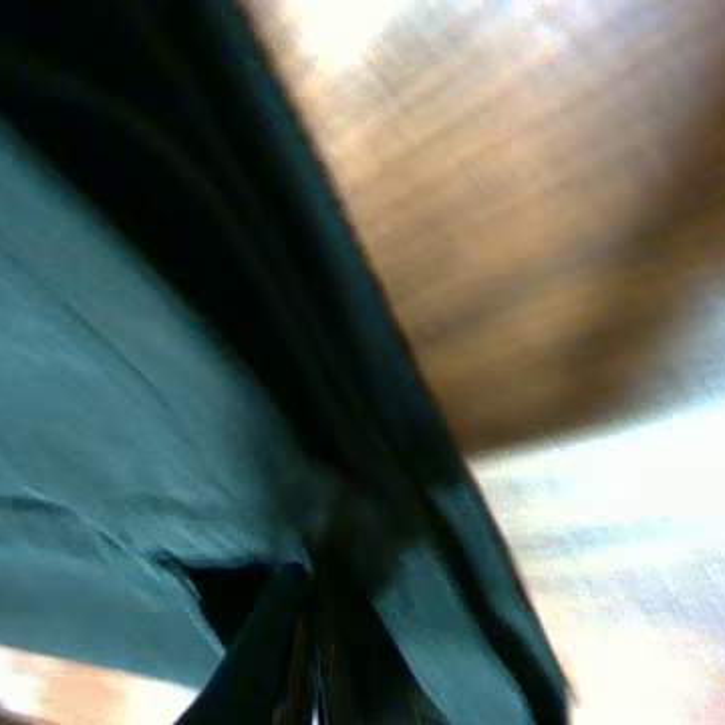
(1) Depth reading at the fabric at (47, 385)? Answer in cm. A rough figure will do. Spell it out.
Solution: eleven centimetres
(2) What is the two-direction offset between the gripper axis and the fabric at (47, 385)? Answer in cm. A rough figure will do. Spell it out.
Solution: left: five centimetres, up: two centimetres
